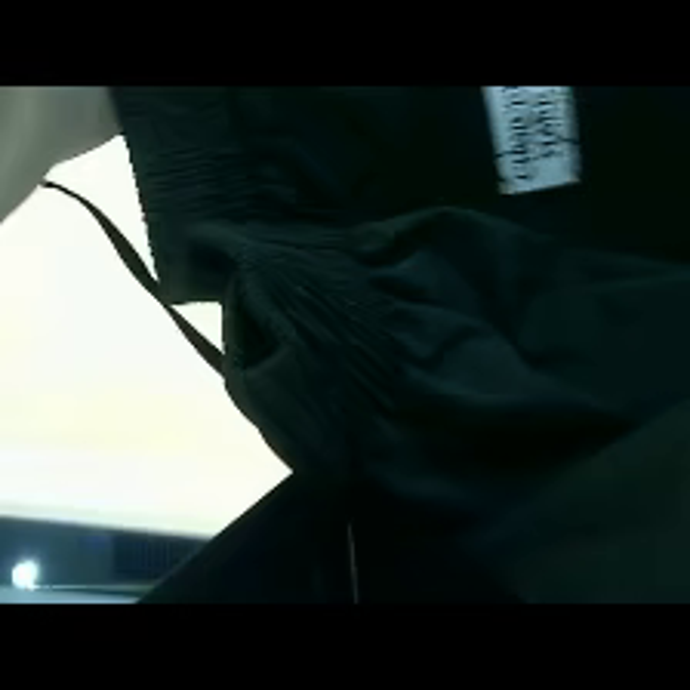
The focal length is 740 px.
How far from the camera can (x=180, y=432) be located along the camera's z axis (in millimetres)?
351

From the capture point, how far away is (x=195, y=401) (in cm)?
34.7

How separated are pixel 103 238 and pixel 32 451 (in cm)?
11.1

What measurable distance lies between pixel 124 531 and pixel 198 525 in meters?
0.038

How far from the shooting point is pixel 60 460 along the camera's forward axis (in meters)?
0.362

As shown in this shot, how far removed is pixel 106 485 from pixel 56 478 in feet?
0.083

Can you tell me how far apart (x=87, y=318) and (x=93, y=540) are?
4.36 inches

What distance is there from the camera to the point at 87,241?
0.340m

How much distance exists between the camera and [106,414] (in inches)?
13.96

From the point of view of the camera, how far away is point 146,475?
0.357 meters

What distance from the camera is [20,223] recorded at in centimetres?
34.3

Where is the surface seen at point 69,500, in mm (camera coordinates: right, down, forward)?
(-124, 71, 365)

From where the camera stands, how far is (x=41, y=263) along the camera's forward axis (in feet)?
1.132

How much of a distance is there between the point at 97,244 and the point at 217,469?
11.9cm

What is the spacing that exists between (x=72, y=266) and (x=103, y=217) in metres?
0.029

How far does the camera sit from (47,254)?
0.344m

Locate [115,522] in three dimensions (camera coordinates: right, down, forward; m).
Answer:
(-0.101, 0.081, 0.363)

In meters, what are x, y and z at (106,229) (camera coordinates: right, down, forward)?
(-0.097, -0.058, 0.335)
